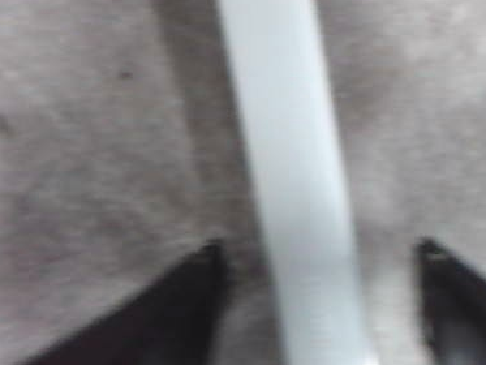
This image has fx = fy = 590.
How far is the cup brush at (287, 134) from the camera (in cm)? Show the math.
Real size ≈ 1.9 cm
Edges: (244, 143), (336, 126)
Size in the image = √((336 - 244)² + (143 - 126)²) = 94 px
Distance from the camera = focal length × real size / size in the image = 590 × 1.9 / 94 = 11.9 cm
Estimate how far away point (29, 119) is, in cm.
13.3
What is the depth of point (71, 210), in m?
0.134
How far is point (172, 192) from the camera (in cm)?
13.5
